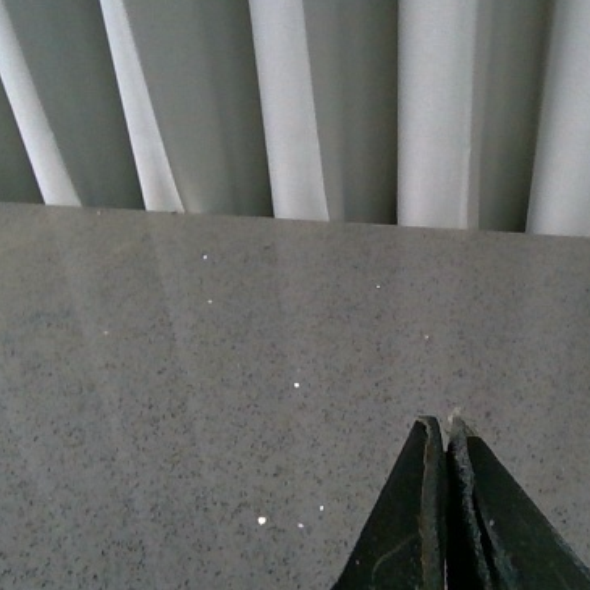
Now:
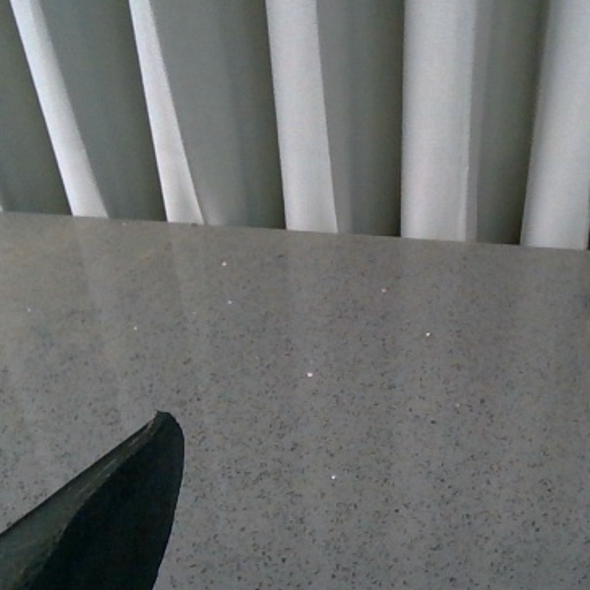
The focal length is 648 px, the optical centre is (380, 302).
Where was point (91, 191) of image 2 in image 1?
[62, 178]
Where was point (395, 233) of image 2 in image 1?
[391, 219]
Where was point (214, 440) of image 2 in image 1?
[188, 464]
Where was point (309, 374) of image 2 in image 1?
[296, 384]
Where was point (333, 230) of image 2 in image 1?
[324, 217]
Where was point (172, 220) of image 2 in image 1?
[149, 208]
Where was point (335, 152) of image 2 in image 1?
[324, 134]
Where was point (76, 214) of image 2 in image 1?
[47, 201]
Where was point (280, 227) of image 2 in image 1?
[267, 213]
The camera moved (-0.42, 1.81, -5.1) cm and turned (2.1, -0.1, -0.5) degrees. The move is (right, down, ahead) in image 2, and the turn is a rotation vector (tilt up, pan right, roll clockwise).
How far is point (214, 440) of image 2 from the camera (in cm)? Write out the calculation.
Same point in image 1: (188, 464)
Lens distortion: small
With the camera's turn undone = (188, 464) rotated by (-2.1, 0.1, 0.5) degrees = (186, 488)
Disparity in y = 488 - 440 = 48 px
Pixels from centre = 488 - 302 = 186 px
Depth = (focal length × move down - pixels from centre × move ahead) / disparity = (648 × 1.81 - 186 × (-5.1)) / 48 = (1172.88 - (-948.6)) / 48 = 2121.48 / 48 = 44.2 cm
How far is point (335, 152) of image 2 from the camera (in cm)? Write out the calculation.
Same point in image 1: (324, 134)
Lens distortion: small
With the camera's turn undone = (324, 134) rotated by (-2.1, 0.1, 0.5) degrees = (327, 159)
Disparity in x = 327 - 335 = -8 px, too small to triangulate
Estimated depth ≈ 66.4 cm
